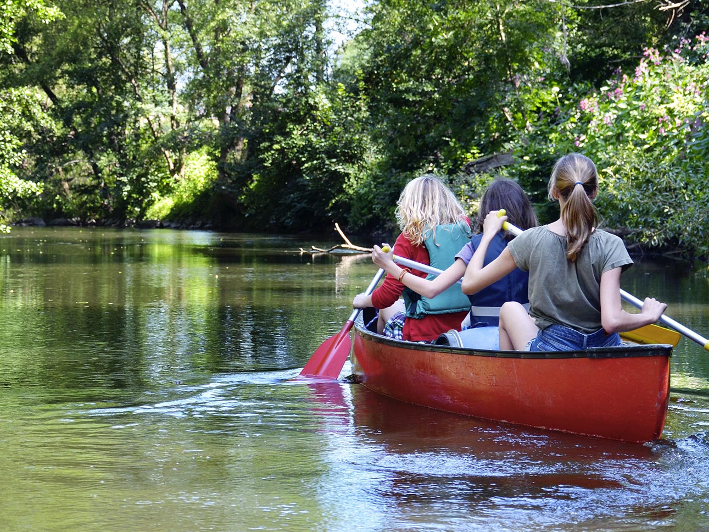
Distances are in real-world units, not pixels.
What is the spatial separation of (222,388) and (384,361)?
1.11 meters

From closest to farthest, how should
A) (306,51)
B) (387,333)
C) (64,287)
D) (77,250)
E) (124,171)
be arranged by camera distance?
1. (387,333)
2. (64,287)
3. (77,250)
4. (306,51)
5. (124,171)

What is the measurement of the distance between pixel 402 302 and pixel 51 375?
2.62 meters

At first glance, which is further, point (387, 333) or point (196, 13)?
point (196, 13)

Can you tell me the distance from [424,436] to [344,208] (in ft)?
88.0

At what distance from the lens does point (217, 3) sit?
119 ft

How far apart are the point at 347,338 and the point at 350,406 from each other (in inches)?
43.7

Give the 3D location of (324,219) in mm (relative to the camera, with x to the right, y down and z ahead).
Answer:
(-980, -1534, 34365)

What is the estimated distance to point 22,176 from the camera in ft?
136

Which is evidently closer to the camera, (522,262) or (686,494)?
(686,494)

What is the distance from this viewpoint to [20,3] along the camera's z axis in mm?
19016

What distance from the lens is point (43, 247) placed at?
25483mm

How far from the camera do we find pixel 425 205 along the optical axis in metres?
6.49

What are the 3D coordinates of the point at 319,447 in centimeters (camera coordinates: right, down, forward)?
(-18, 94, 542)

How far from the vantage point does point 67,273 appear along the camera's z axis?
55.4 feet

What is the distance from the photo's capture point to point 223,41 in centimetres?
3632

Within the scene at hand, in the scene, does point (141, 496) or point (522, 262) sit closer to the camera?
point (141, 496)

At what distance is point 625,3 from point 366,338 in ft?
51.6

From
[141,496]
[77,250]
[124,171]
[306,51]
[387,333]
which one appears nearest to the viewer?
[141,496]

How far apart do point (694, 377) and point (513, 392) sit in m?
2.32

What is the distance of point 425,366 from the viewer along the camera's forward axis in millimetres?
6308

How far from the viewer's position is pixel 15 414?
597 centimetres

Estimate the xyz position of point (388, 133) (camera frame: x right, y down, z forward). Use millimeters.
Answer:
(890, -3527, 27641)
